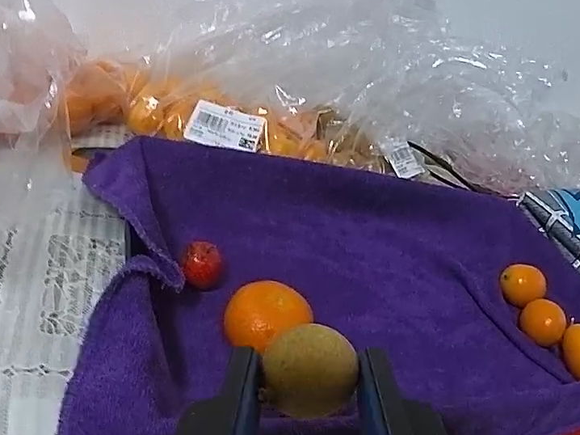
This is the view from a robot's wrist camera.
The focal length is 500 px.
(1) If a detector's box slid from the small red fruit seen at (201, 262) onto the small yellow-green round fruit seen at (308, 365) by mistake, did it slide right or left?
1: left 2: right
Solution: 2
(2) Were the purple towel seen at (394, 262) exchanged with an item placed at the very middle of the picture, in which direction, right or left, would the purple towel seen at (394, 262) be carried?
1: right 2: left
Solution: 2
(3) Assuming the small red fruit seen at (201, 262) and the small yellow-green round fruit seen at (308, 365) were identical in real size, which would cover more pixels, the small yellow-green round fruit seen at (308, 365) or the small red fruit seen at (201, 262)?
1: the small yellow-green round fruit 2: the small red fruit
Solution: 1
